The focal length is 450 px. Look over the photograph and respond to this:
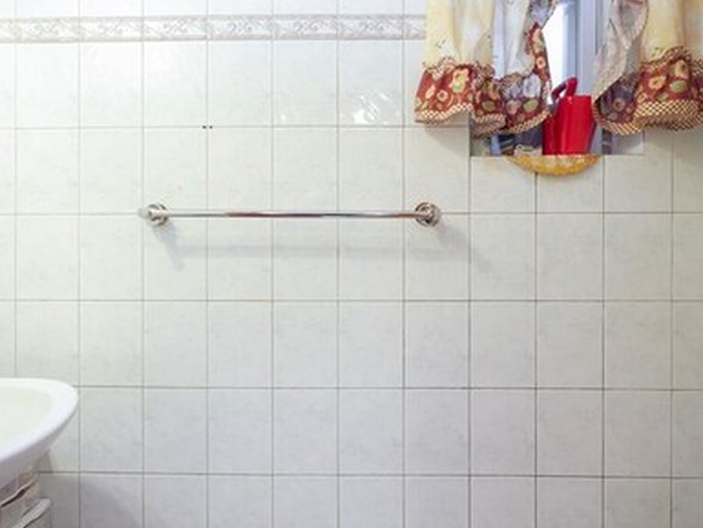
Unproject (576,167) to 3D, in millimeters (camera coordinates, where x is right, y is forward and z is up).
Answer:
(539, 1170, 237)

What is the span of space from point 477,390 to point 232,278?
67cm

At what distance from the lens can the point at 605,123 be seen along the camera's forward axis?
3.78 feet

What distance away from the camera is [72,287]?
1.07m

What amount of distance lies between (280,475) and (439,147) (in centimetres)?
91

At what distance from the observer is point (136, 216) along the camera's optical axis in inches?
42.7

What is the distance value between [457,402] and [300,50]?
0.96 meters

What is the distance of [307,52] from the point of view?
1118 mm

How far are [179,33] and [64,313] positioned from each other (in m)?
0.76

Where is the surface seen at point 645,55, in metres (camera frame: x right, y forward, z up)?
(0.66, 1.11, 0.48)

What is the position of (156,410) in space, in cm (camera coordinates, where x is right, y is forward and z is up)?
(-50, 110, -37)

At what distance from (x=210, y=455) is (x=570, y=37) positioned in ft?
4.86

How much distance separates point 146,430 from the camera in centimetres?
109

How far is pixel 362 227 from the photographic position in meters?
1.13

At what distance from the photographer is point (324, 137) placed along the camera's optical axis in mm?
1125

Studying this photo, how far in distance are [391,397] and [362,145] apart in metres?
0.63

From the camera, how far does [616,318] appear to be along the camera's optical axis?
120 centimetres

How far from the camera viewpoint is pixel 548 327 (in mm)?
1184
